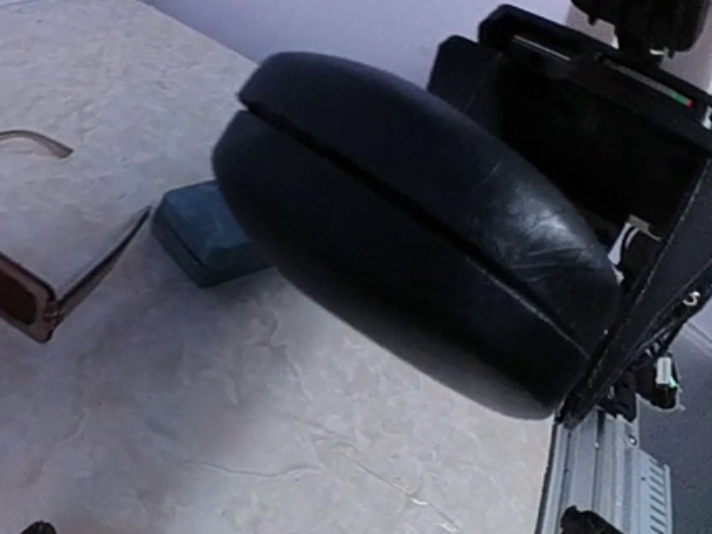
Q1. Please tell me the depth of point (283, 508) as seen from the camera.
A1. It's about 276 mm away.

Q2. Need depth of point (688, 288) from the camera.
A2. Roughly 129 mm.

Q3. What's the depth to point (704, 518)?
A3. Its depth is about 416 mm.

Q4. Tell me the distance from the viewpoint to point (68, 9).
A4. I'd say 603 mm.

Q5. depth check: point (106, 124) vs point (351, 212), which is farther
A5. Point (106, 124) is more distant.

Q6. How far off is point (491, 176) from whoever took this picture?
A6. Around 64 mm.

